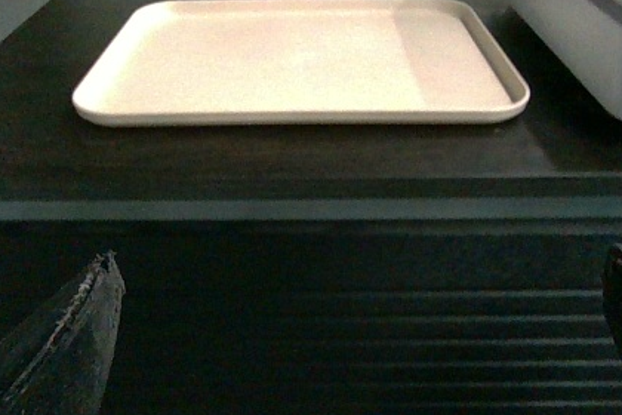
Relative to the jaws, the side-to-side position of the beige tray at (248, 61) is 5.3 cm left.
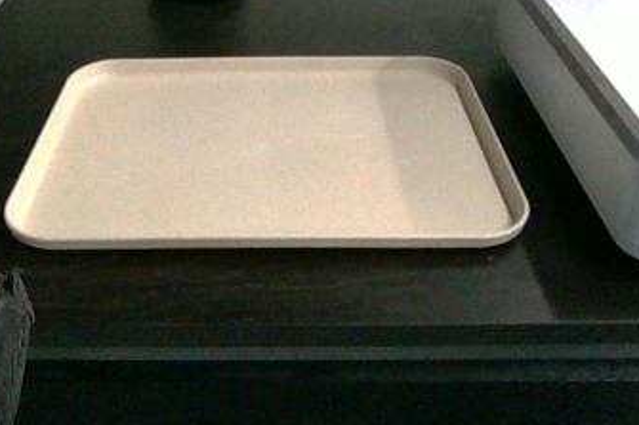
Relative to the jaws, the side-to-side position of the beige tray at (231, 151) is 3.2 cm left.
